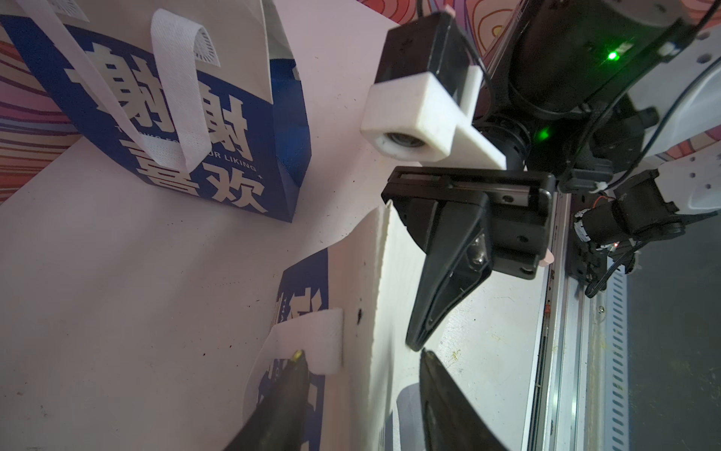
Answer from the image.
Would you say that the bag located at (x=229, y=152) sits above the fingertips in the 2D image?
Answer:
Yes.
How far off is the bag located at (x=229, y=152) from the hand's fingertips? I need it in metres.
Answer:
My estimate: 0.230 m.
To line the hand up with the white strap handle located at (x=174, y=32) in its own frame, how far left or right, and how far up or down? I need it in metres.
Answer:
Move the gripper 0.112 m left and 0.114 m up.
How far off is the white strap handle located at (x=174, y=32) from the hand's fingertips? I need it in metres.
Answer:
My estimate: 0.199 m.
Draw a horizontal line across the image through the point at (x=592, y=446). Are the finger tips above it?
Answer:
Yes.
